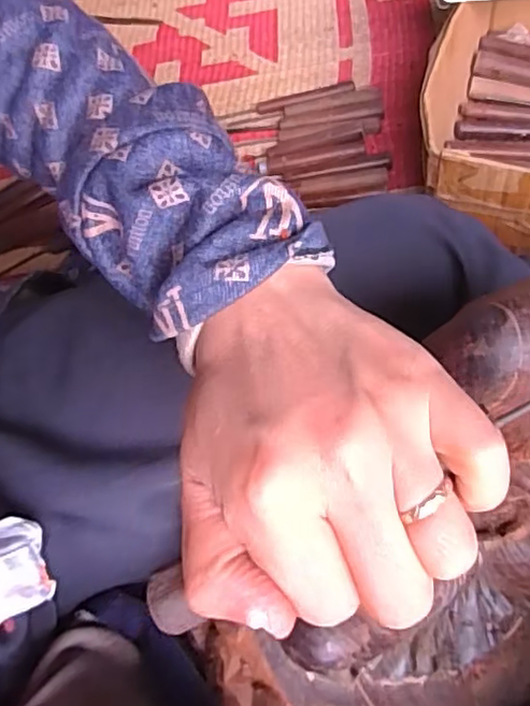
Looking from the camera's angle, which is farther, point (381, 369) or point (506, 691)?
point (506, 691)

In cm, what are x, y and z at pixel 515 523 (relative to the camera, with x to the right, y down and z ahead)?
(12.3, 8.1, 32.1)

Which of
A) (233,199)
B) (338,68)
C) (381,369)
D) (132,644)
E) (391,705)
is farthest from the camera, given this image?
(338,68)

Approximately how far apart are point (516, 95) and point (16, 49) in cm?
56.5

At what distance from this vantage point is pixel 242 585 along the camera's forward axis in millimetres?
188

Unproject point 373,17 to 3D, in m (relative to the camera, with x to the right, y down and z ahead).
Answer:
(0.140, -0.437, 0.763)

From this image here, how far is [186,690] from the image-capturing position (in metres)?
0.343

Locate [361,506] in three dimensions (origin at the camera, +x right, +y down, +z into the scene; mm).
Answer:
(26, 39, 179)

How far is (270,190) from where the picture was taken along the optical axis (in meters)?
0.217

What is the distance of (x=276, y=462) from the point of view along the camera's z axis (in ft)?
0.586

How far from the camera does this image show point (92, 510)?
349mm

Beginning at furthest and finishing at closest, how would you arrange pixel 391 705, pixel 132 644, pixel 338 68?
pixel 338 68, pixel 132 644, pixel 391 705

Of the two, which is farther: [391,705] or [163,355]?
[163,355]

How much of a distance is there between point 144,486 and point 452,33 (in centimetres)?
47.1

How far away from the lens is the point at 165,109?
230 mm

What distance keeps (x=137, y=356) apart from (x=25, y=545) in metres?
0.107

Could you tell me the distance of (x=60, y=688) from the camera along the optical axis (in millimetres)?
338

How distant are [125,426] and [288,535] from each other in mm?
201

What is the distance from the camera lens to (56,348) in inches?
14.94

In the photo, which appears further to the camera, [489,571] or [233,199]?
[489,571]

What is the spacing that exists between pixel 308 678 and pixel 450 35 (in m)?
0.510

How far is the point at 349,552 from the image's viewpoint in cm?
18.6

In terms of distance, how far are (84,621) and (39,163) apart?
0.813 feet
